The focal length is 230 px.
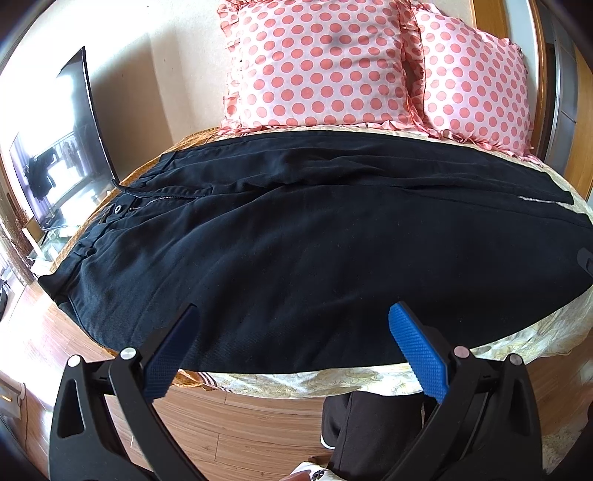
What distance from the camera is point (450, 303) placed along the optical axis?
4.73 inches

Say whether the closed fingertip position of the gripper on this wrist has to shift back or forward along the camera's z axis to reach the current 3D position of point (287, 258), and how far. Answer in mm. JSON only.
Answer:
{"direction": "forward", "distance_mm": 34}

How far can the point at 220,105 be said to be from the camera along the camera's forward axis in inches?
22.98

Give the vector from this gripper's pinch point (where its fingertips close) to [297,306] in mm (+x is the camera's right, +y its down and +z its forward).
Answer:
(1, 5, 4)

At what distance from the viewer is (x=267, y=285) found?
0.149 meters

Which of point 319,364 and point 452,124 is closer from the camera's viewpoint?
point 319,364

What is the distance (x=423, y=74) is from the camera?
0.410m

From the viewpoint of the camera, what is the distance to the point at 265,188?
23.5cm

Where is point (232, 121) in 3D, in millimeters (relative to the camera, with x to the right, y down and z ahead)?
(-172, -326, 541)

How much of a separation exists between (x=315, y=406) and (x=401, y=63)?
1.096 m

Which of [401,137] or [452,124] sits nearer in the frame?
[401,137]

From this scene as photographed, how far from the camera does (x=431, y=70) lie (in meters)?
0.375

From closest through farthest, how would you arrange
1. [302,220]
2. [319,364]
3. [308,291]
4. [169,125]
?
[319,364] → [308,291] → [302,220] → [169,125]

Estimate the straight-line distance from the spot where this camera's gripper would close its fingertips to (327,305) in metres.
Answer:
0.020

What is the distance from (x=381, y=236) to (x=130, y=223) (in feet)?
0.899

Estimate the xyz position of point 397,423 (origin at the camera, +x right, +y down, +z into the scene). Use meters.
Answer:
(0.146, 0.264, 0.225)

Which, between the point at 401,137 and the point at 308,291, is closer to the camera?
the point at 308,291

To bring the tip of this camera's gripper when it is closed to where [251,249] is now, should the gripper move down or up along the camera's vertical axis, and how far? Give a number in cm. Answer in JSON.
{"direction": "up", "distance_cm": 2.9}

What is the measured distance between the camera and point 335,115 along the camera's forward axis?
0.451 m

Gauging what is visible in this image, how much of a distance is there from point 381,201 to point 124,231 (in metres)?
0.274

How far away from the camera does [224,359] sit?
0.377 ft

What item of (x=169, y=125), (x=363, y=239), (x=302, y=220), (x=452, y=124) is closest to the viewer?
(x=363, y=239)

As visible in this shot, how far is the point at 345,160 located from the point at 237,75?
47.0cm

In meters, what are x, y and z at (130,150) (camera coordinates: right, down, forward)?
(-0.665, -0.368, 0.678)

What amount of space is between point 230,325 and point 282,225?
0.310 ft

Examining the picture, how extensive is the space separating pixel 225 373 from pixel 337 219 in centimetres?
14.7

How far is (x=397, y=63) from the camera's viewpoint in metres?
0.378
